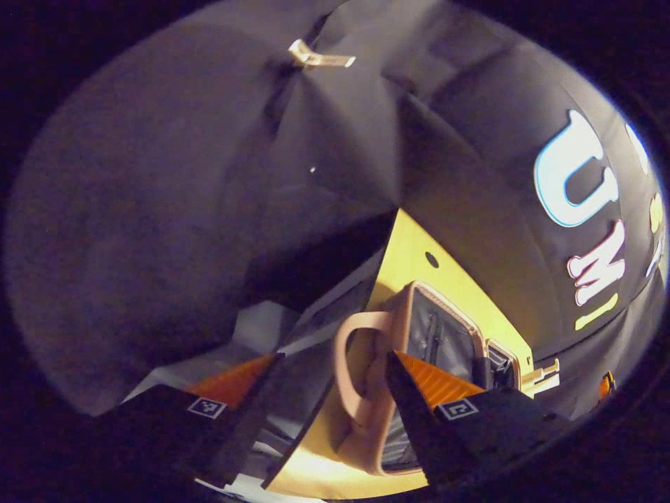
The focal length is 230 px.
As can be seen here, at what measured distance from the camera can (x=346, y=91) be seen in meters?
0.315

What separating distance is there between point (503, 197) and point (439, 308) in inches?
14.90

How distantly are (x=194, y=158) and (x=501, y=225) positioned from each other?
69.2 cm

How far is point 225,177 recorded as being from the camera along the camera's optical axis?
307mm

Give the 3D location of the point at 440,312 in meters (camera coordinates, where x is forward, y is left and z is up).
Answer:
(0.306, -0.162, -0.106)

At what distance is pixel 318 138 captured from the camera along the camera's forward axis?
0.396 meters

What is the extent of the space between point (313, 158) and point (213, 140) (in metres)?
0.241

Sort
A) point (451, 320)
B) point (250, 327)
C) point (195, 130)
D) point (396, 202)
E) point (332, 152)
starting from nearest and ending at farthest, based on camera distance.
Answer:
point (195, 130) → point (451, 320) → point (332, 152) → point (396, 202) → point (250, 327)

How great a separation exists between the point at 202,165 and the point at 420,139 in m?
0.456

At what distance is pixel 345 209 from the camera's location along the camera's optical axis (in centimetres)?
61.9

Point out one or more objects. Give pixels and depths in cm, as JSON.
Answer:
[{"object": "handle", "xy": [357, 369], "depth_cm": 21.7}]

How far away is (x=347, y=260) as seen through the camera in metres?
0.787

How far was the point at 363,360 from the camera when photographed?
0.746 feet

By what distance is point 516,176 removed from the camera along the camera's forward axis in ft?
1.193

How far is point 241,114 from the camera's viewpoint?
0.239 meters

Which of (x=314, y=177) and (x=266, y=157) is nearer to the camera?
(x=266, y=157)

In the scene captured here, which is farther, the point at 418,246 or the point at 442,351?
the point at 418,246

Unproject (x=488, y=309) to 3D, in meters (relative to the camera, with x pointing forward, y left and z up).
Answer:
(0.607, -0.525, -0.223)
